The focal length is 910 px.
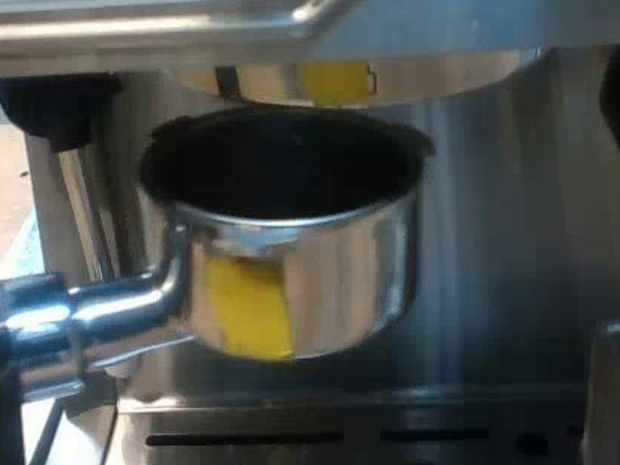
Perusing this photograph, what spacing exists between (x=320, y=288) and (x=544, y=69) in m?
0.123

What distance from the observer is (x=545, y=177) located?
284 mm

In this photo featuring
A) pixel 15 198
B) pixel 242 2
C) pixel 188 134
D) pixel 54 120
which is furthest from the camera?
pixel 15 198

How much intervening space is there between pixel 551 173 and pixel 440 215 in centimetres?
3.6

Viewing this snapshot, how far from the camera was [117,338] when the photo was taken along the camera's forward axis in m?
0.194

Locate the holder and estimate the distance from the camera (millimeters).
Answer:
(287, 248), 176 millimeters

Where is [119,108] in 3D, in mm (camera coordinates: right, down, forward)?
(-56, -37, 269)

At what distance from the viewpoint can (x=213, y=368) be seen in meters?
0.321

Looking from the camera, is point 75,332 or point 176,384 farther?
point 176,384

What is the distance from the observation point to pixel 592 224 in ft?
0.960

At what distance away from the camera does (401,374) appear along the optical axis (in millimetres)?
323

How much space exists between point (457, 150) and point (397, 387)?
0.306 ft

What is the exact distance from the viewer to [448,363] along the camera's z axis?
0.321 metres

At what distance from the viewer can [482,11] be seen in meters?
0.141

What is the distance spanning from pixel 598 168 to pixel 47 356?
0.582ft

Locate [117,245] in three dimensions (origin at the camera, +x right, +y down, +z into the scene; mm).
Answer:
(-61, 4, 291)

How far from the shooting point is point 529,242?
29.6cm
